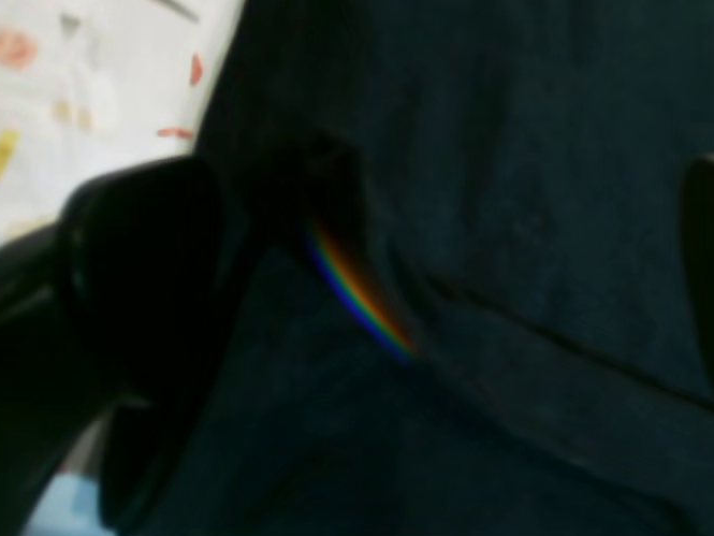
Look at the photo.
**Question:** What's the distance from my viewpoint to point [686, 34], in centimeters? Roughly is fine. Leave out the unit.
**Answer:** 19

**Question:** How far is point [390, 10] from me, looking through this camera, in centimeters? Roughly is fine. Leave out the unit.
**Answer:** 18

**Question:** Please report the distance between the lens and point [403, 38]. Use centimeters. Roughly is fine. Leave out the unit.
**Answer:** 18

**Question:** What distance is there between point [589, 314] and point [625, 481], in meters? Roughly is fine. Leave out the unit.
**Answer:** 0.05

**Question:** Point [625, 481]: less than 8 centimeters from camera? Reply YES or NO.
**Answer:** NO

